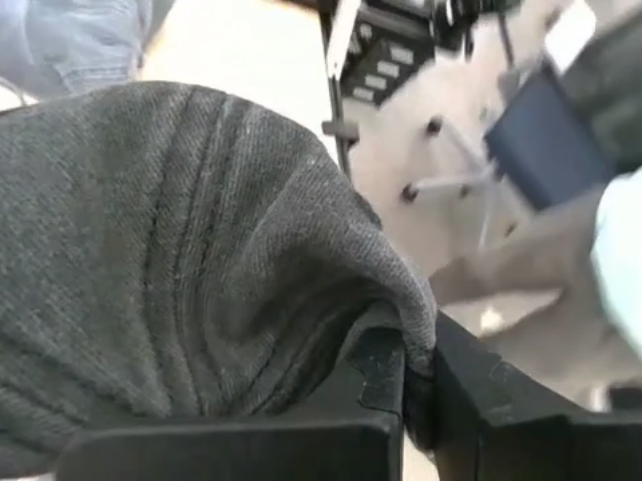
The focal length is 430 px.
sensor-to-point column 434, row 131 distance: 199.1 centimetres
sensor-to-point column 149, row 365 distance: 14.4 centimetres
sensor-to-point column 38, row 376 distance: 14.2 centimetres
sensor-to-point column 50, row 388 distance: 14.3 centimetres
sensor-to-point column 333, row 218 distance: 10.2 centimetres
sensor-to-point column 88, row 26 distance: 44.1 centimetres
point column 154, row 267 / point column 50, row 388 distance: 5.0 centimetres
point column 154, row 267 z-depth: 14.1 centimetres
